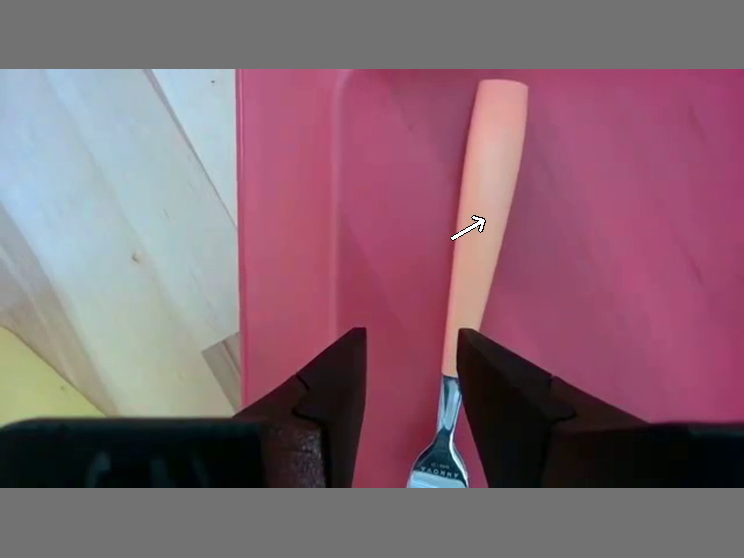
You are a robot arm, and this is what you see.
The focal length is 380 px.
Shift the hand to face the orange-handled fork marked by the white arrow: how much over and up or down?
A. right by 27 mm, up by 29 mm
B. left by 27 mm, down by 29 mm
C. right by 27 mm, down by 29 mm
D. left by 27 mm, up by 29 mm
A.
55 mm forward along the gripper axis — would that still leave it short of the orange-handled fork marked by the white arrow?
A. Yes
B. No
B.
